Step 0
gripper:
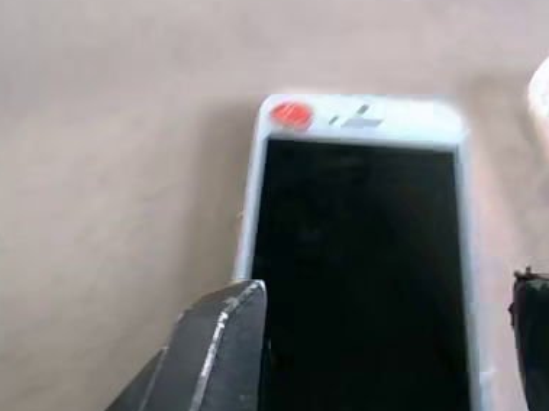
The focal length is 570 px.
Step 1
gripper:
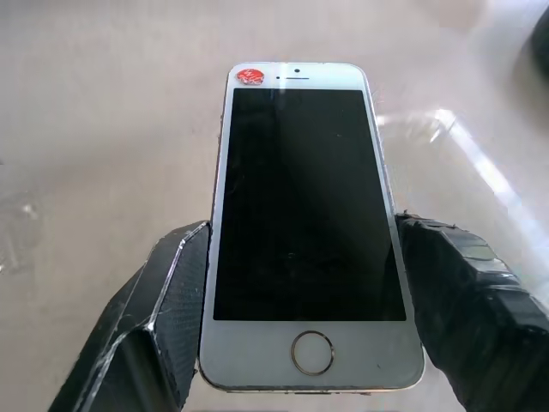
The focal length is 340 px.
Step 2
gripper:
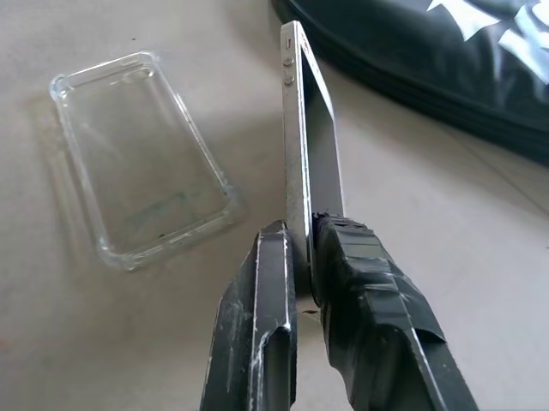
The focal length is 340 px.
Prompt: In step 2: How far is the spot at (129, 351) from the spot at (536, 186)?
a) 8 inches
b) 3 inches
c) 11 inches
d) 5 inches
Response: a

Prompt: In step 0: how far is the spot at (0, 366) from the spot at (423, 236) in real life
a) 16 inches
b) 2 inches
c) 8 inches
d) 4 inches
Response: d

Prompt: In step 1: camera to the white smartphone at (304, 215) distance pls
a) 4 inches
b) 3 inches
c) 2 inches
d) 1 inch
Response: a

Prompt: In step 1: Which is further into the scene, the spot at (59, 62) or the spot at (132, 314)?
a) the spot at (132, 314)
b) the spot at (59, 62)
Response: b

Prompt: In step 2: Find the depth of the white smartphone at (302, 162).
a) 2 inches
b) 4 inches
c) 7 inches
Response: b

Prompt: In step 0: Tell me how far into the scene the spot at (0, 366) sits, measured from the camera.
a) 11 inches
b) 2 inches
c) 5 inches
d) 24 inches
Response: c

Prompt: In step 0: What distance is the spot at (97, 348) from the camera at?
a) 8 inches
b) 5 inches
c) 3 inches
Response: b

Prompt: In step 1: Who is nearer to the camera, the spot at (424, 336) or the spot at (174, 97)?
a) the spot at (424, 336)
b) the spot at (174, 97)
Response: a

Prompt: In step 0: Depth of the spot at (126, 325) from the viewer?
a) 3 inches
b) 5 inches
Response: b

